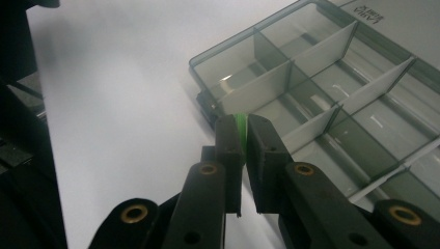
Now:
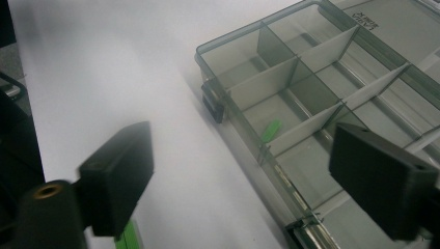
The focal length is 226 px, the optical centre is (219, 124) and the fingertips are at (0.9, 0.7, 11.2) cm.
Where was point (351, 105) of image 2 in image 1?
[353, 106]
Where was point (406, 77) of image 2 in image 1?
[414, 71]
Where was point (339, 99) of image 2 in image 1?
[335, 102]
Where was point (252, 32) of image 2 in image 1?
[246, 39]
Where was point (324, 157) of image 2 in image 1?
[328, 163]
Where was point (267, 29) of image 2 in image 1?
[260, 35]
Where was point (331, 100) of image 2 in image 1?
[327, 103]
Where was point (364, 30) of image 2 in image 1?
[364, 25]
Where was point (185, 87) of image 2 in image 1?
[185, 98]
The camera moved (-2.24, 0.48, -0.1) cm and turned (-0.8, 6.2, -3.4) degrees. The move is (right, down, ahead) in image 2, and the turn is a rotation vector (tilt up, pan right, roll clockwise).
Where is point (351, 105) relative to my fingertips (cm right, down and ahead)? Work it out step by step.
Match in image 1: (353, 106)
Lens distortion: small
Corrected for the turn = (353, 106) rotated by (0.8, -6.2, 3.4) degrees = (323, 111)
Shift in x = 323 − 351 = -28 px
Pixels from centre = 323 − 219 = 104 px
Depth = (focal length × move right − pixels from centre × move ahead) ÷ shift = (226 × (-2.24) − 104 × (-0.1)) ÷ (-28) = (-506.24 − (-10.4)) ÷ (-28) = -495.84 ÷ (-28) = 17.7 cm
Right of the camera = (x − centre x) × depth ÷ focal length = (351 − 219) × 17.7 ÷ 226 = 10.3 cm
Down from the camera = (y − centre y) × depth ÷ focal length = (105 − 124) × 17.7 ÷ 226 = -1.5 cm
From the fingertips = (right, down, depth) − fingertips = (10.3, -1.5, 17.7) − (0.9, 0.7, 11.2) = (9.4, -2.2, 6.5) cm
Between the fingers? no
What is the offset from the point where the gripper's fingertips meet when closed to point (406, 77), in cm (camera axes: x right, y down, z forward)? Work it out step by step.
Match in image 1: (414, 71)
Lens distortion: small
Corrected for the turn = (414, 71) rotated by (0.8, -6.2, 3.4) degrees = (378, 82)
Shift in x = 378 − 406 = -28 px
Pixels from centre = 378 − 219 = 159 px
Depth = (focal length × move right − pixels from centre × move ahead) ÷ shift = (226 × (-2.24) − 159 × (-0.1)) ÷ (-28) = (-506.24 − (-15.9)) ÷ (-28) = -490.34 ÷ (-28) = 17.5 cm
Right of the camera = (x − centre x) × depth ÷ focal length = (406 − 219) × 17.5 ÷ 226 = 14.5 cm
Down from the camera = (y − centre y) × depth ÷ focal length = (77 − 124) × 17.5 ÷ 226 = -3.6 cm
From the fingertips = (right, down, depth) − fingertips = (14.5, -3.6, 17.5) − (0.9, 0.7, 11.2) = (13.6, -4.3, 6.3) cm
Between the fingers? no
